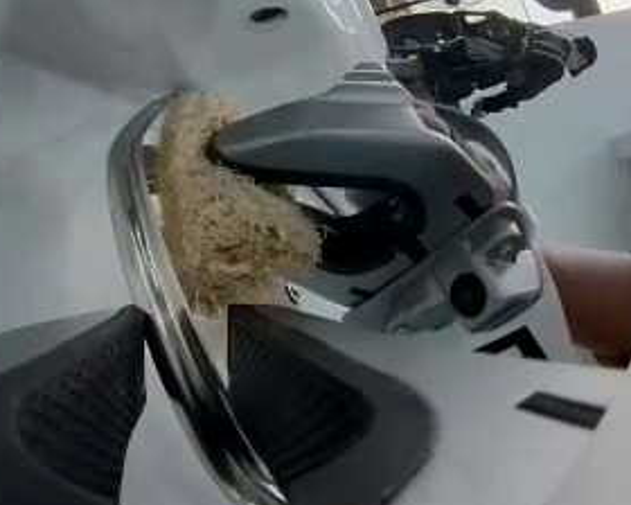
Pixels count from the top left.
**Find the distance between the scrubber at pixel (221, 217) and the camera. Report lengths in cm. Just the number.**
10.2

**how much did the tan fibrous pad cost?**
can't tell from a photo

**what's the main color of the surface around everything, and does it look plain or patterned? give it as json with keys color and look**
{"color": "white", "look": "plain"}

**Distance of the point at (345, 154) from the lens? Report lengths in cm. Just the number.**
11.3

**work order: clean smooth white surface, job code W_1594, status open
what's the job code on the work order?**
the job code is W_1594.

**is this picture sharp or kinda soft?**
it's kinda soft and blurry, without much fine detail.

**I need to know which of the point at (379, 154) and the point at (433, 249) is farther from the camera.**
point at (433, 249)

